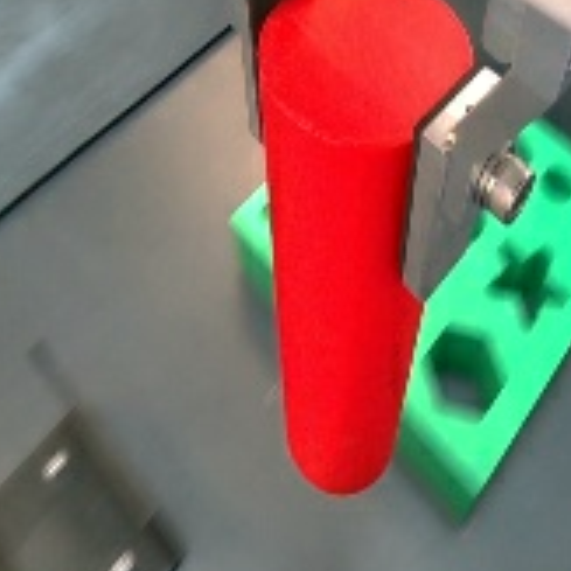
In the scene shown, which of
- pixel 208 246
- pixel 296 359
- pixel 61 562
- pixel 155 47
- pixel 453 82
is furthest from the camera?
pixel 155 47

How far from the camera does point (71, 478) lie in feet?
1.267

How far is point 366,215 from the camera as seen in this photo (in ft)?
0.409

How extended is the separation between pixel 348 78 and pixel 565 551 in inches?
12.99

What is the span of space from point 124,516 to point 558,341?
30.6cm

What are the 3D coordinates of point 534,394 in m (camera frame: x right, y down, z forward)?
(0.161, 0.053, 0.342)

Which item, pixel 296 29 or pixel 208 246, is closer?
pixel 296 29

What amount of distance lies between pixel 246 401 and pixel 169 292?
0.100 m

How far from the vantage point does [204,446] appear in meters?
0.397

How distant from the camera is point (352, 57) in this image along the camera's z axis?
123 mm

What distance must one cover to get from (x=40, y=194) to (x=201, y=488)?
0.869 feet

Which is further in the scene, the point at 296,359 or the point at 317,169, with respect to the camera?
the point at 296,359

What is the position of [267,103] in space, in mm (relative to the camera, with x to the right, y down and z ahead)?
(-4, -31, 123)

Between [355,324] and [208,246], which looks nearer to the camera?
[355,324]

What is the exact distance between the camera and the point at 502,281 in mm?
411

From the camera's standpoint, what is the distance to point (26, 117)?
503 millimetres

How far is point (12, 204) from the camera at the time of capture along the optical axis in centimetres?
50.1

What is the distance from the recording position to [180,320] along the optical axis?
0.443m

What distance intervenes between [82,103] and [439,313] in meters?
0.361

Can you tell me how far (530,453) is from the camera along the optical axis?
0.376 metres

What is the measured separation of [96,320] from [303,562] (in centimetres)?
21.8

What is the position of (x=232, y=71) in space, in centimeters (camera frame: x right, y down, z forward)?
(-5.3, -16.4, 56.5)

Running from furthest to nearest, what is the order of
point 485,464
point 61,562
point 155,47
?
point 155,47 → point 61,562 → point 485,464
